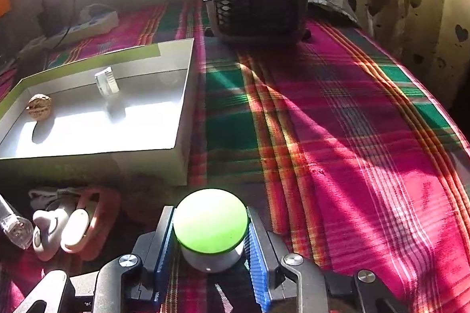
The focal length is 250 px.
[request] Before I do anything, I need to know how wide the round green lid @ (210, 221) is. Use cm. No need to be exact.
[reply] Looks like 3 cm.
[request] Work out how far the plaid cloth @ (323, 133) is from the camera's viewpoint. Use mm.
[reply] 170 mm.
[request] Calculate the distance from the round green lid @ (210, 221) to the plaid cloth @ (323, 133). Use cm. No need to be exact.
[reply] It comes to 12 cm.
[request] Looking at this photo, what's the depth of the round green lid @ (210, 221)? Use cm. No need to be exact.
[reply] The camera is 10 cm from the round green lid @ (210, 221).
